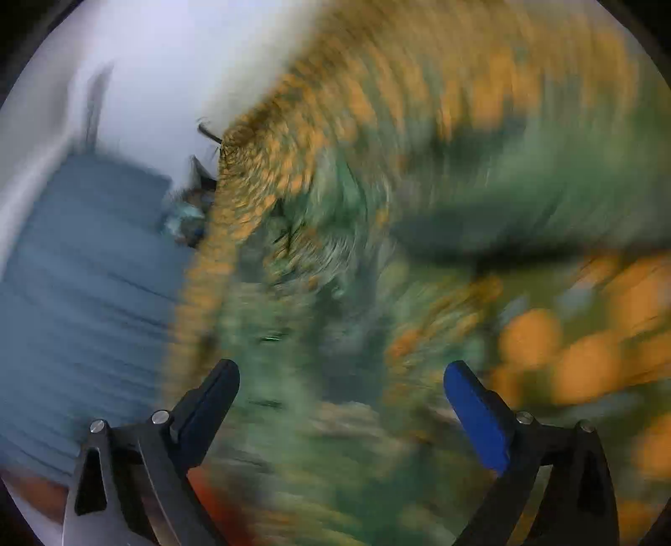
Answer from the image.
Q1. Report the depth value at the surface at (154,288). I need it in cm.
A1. The camera is 167.4 cm from the surface at (154,288).

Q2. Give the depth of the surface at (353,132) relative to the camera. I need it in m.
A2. I'd estimate 0.436 m.

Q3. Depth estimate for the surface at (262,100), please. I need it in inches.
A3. It's about 40.9 in away.

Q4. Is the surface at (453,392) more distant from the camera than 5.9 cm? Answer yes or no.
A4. Yes

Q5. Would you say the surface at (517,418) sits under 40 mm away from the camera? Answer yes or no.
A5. No

